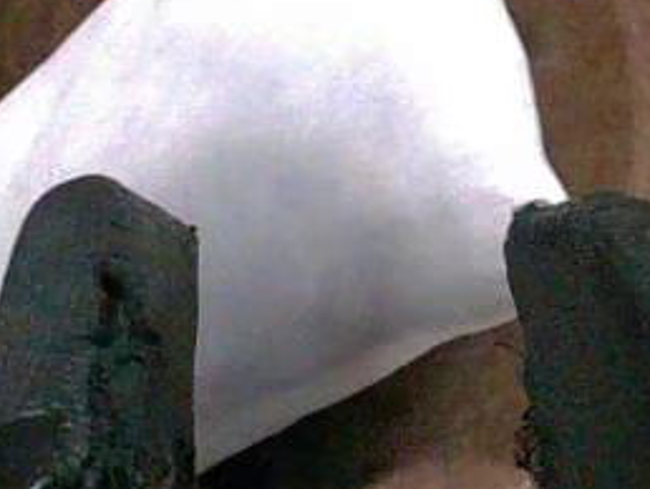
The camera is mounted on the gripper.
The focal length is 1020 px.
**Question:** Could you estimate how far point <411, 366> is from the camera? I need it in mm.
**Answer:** 390 mm.

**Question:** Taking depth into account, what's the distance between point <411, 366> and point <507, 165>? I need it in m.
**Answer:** That's roughly 0.117 m.

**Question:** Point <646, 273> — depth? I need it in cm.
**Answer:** Close to 7.9 cm.

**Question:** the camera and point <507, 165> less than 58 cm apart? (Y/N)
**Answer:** Y.

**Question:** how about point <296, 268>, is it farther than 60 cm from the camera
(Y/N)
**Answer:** N.

